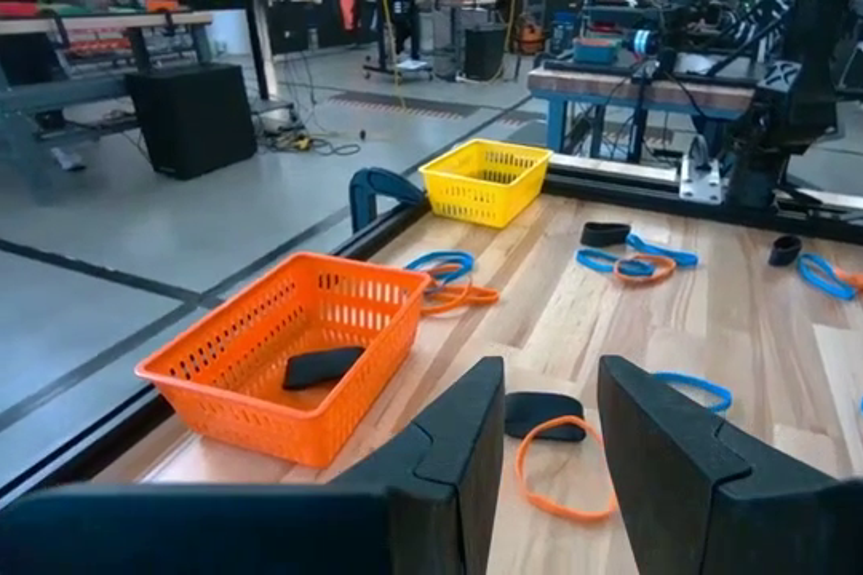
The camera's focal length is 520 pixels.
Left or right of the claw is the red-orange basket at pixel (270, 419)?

Left.

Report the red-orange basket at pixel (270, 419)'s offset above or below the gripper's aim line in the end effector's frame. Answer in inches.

Down by 3.8 inches.

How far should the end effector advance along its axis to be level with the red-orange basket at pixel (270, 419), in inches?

Approximately 5.1 inches.

